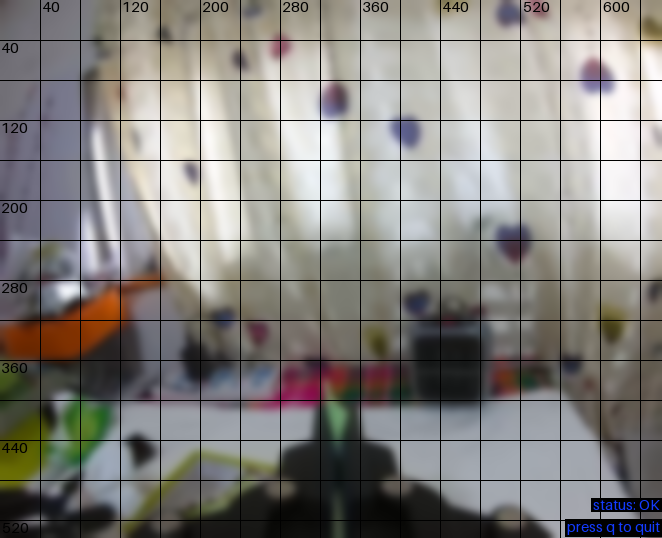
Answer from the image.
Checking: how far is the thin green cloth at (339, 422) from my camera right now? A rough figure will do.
0.10 m.
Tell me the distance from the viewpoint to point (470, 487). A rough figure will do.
0.31 m.
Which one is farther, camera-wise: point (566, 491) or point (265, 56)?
Point (265, 56).
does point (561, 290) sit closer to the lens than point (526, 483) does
No.
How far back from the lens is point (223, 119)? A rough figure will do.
0.59 m.
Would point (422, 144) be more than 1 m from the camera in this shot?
No.
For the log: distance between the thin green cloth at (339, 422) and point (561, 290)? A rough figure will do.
0.52 m.
